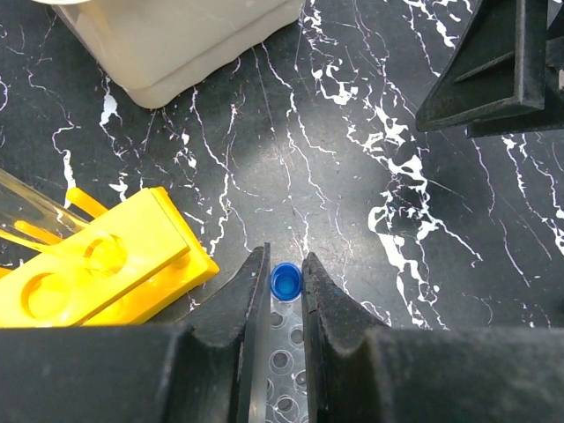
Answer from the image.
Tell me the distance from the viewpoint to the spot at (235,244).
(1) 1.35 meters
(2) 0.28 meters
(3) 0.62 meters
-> 2
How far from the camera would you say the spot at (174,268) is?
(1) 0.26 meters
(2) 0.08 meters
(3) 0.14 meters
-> 1
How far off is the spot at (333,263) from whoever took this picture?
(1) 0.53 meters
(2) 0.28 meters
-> 2
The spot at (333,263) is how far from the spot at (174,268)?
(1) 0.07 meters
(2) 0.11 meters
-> 2
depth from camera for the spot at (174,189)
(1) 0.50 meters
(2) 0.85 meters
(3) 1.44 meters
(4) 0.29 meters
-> 4
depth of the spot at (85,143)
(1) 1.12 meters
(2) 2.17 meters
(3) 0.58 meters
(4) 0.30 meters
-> 4
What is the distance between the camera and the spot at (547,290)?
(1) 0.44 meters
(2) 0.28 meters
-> 2
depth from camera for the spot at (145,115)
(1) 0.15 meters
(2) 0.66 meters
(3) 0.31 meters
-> 3
